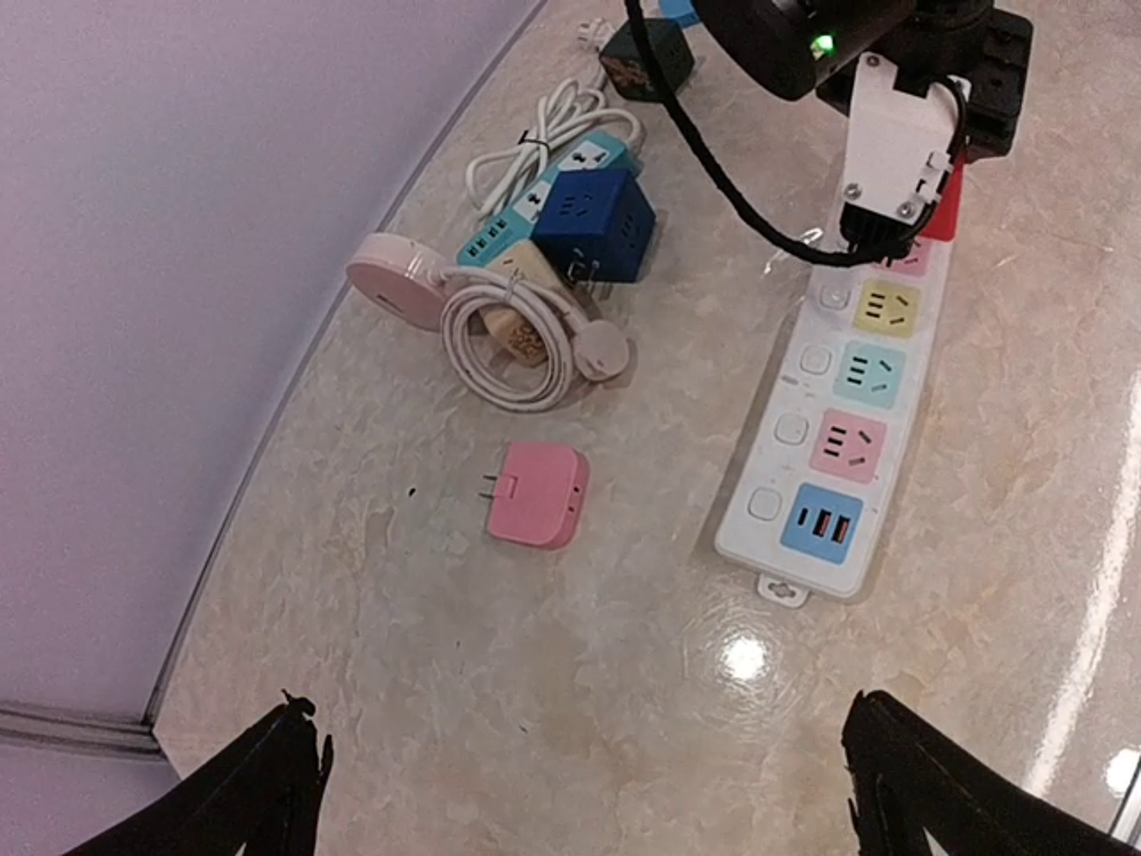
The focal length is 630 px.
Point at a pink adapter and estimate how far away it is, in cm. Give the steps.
Position in the image: (537, 498)
Edge pixels: (524, 543), (543, 443)
Size in the image = sqrt((543 - 524)**2 + (543 - 443)**2) = 102 px
Actual size ~ 6.4 cm
Depth = focal length * actual size / size in the image = 630 * 6.4 / 102 = 39.5 cm
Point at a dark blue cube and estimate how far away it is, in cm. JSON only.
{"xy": [592, 232], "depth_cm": 39.1}
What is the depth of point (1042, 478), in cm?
26.8
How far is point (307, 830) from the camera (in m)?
0.09
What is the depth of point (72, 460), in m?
0.44
